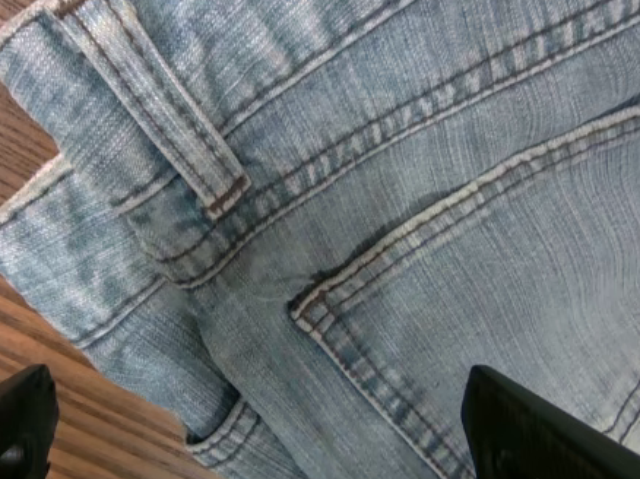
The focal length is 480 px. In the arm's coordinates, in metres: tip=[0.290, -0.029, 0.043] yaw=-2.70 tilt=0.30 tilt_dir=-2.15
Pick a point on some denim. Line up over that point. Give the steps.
Denim: at (382, 190)
Going straight down, the gripper lands at: (236, 330)
Offset right in the picture ≈ 0.040 m
Offset up in the picture ≈ 0.032 m
Picture right, in the arm's axes = (cos(yaw), sin(yaw)) = (cos(-2.70), sin(-2.70)) = (-0.904, -0.427)
Picture up, in the arm's axes = (-sin(yaw), cos(yaw)) = (0.427, -0.904)
Move = offset right × picture right + offset up × picture up = 0.040 × (-0.904, -0.427) + 0.032 × (0.427, -0.904) = (-0.022, -0.046) m
Goal = tip + move = (0.290, -0.029) + (-0.022, -0.046) = (0.268, -0.075) m
Distance to move = √((-0.022)² + (-0.046)²) = 0.051 m
Lined up to begin with (within 0.02 m)? 0.051 ≥ 0.02, so no
